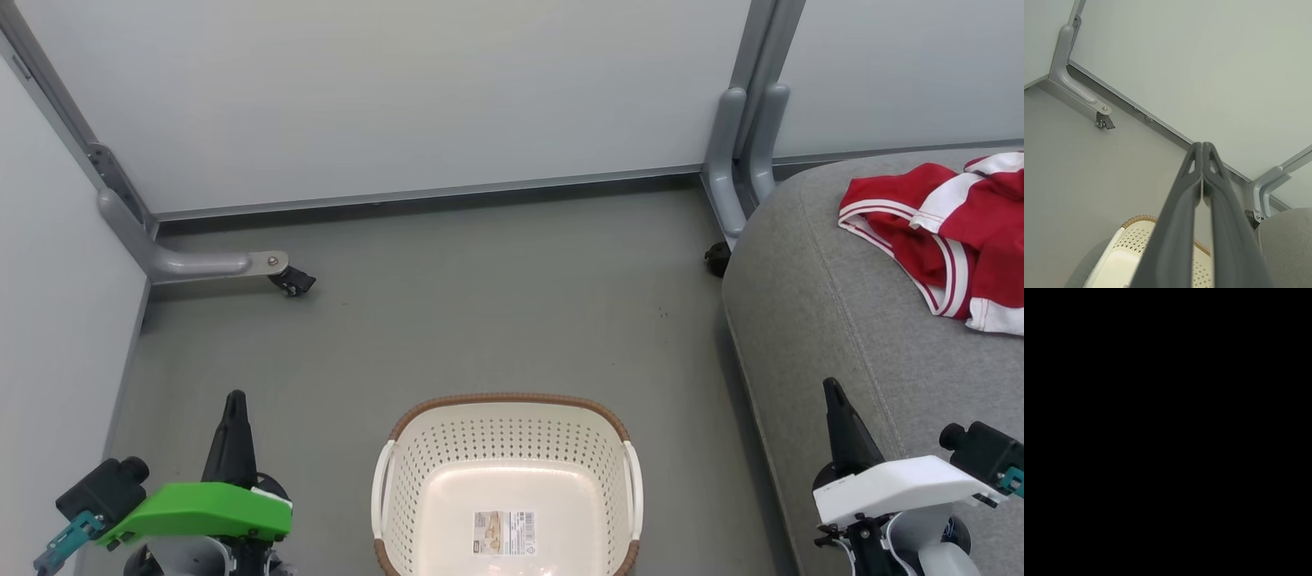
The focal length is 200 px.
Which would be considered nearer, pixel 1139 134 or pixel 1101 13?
pixel 1101 13

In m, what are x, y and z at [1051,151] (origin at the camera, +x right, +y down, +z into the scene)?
(-0.320, 0.020, 0.588)

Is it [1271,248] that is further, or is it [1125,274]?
[1271,248]

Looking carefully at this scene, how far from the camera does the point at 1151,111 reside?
2.600 ft

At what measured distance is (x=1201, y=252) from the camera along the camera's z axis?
18.10 inches

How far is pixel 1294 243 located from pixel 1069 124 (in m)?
0.779

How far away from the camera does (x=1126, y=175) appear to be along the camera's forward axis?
0.666 metres

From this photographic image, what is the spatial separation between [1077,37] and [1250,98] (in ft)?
2.045

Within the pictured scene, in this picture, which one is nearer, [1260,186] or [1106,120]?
[1106,120]

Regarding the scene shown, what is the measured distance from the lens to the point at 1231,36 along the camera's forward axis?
22.29 inches

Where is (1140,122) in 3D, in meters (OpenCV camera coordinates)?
(-0.114, -0.091, 0.854)

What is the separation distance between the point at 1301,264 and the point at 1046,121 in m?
0.829

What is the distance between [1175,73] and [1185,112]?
15.3 centimetres

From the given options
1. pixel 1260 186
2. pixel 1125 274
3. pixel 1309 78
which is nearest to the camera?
pixel 1125 274

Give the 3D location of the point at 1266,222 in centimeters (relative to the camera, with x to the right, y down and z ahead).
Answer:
(35.1, 28.2, 66.4)

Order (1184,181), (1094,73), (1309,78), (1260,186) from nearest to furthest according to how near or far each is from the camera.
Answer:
(1184,181)
(1309,78)
(1094,73)
(1260,186)

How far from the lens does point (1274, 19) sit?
0.510 meters

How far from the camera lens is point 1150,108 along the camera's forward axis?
78.6 cm

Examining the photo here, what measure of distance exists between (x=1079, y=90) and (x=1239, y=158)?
2.198ft

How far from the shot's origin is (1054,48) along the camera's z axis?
1.861 ft

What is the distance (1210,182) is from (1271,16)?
2.094ft

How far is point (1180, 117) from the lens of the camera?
780 millimetres

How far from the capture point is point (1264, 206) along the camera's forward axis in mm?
868
